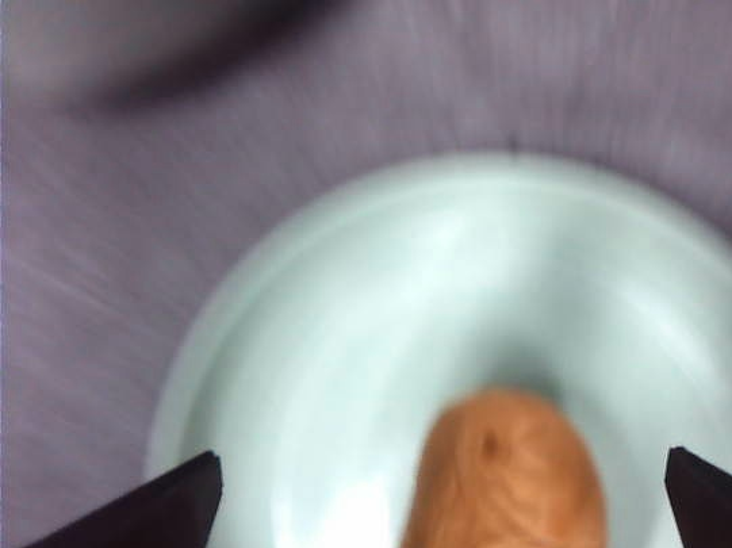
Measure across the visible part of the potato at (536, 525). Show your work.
Physical size ≈ 4.8 cm
Opposite edges: (410, 516), (606, 531)
Apparent size = √((606 − 410)² + (531 − 516)²) = 197 px
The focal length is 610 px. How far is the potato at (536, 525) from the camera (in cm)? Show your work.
Depth = focal length × physical size / apparent size = 610 × 4.8 / 197 = 14.9 cm
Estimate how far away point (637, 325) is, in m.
0.182
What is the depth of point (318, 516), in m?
0.193
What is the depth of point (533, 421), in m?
0.155
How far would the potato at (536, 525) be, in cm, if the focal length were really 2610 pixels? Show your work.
Depth = focal length × physical size / apparent size = 2610 × 4.8 / 197 = 63.6 cm
